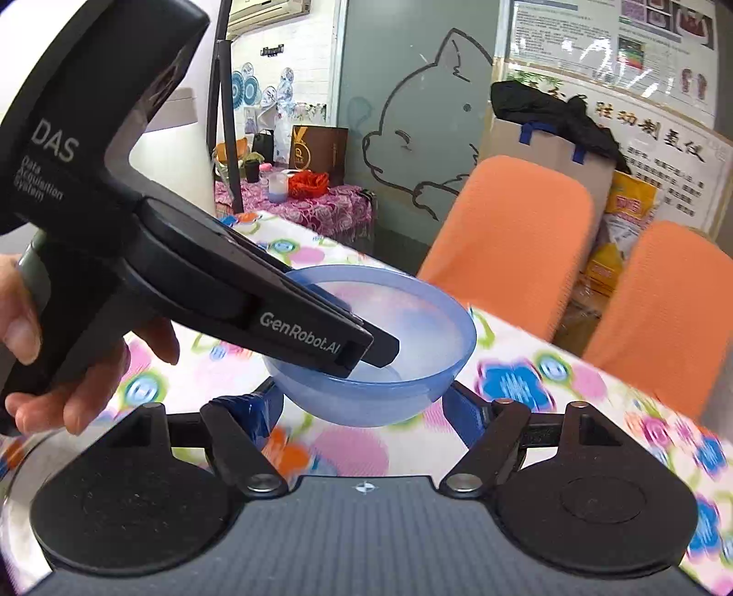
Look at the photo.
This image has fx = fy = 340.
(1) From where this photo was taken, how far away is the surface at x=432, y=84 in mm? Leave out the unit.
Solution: 1204
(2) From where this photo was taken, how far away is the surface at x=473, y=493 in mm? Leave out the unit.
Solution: 53
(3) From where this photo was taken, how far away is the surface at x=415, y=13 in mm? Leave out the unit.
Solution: 1073
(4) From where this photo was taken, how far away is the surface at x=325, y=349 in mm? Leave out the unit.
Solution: 94
